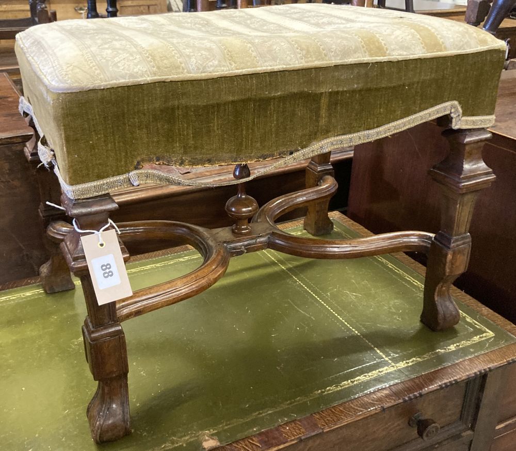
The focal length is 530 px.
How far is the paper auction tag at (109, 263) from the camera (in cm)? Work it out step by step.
Edges: (97, 234), (115, 301)
Actual span ≈ 8.4 cm
Span in pixels = √((115 - 97)² + (301 - 234)²) = 69 px
Distance = focal length × actual span / span in pixels = 530 × 8.4 / 69 = 64.5 cm
